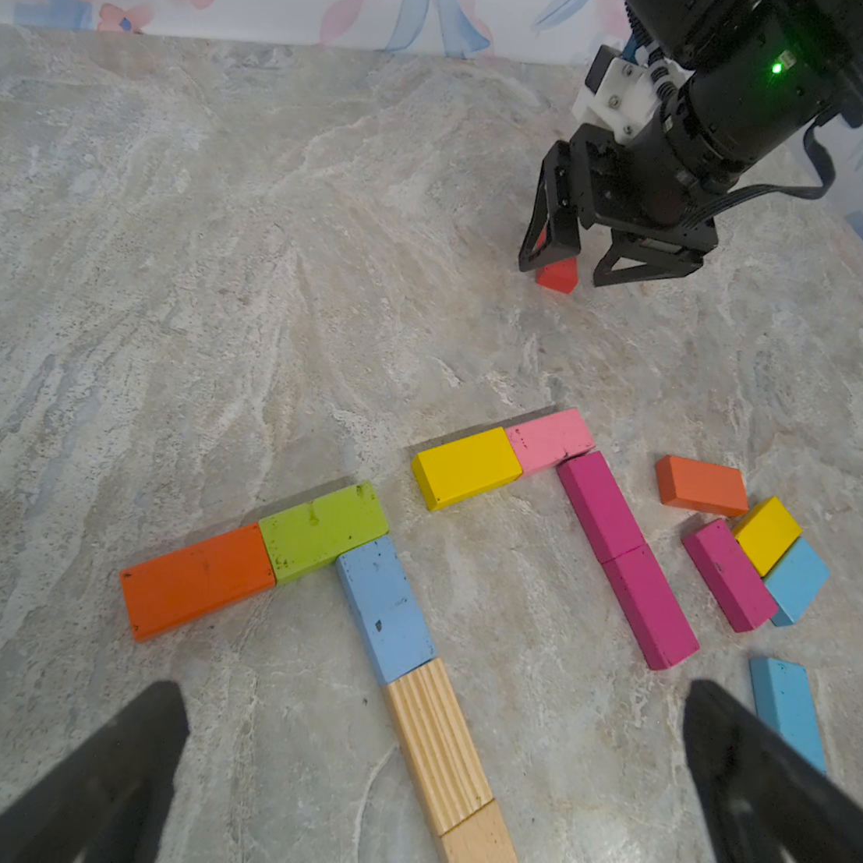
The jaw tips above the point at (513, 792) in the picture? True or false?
true

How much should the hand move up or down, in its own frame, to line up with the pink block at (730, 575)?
down by 14.2 centimeters

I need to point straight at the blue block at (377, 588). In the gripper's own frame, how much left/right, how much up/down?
left by 2.9 centimeters and down by 10.0 centimeters

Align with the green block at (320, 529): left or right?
left

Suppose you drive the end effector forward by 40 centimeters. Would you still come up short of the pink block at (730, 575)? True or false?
false

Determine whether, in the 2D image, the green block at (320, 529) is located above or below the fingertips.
above

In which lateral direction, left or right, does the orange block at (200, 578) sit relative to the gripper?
left

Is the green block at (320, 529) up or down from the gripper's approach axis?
down

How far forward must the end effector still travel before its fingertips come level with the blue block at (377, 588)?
12.5 centimeters

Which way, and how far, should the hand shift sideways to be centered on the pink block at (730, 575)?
right by 17.8 centimeters

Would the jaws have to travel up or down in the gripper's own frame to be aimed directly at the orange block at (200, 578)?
down

